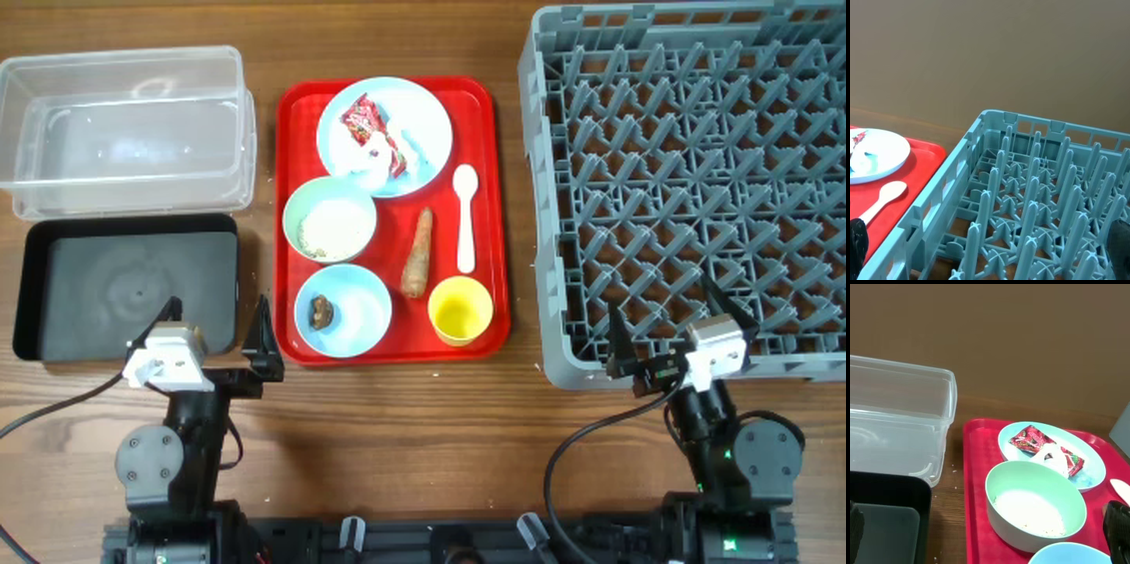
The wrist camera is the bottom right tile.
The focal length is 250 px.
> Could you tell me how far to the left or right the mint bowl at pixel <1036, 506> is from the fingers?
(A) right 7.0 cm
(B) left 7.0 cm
A
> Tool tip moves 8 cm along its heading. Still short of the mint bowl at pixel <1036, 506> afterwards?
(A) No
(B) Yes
B
